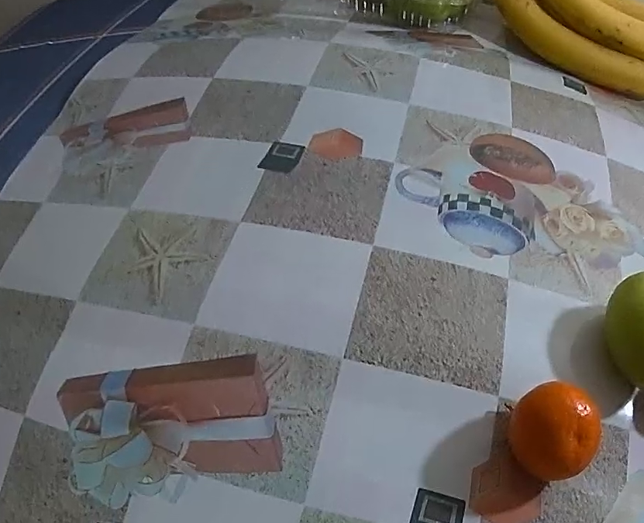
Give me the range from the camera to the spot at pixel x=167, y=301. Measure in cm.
20.6 cm.
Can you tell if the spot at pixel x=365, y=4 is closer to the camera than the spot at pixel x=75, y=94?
Nope.
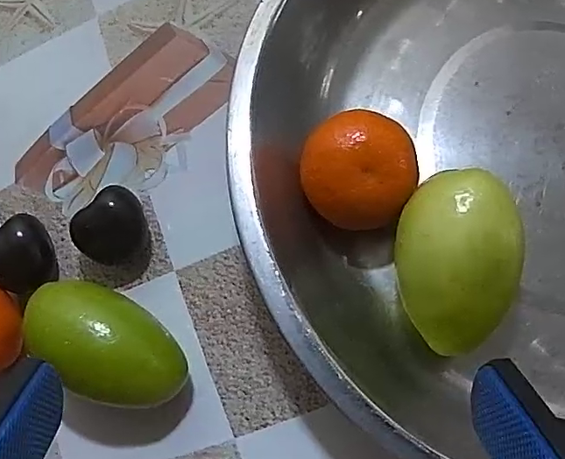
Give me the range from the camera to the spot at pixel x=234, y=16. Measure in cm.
20.2 cm.
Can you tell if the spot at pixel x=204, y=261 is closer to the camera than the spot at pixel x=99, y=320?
Nope.
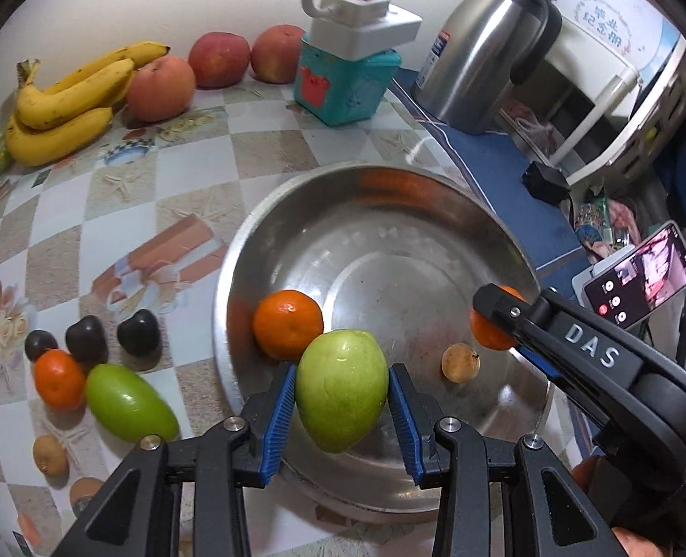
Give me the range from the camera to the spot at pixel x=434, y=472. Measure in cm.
5.9 cm.
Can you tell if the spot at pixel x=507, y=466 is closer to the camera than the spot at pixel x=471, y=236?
Yep.
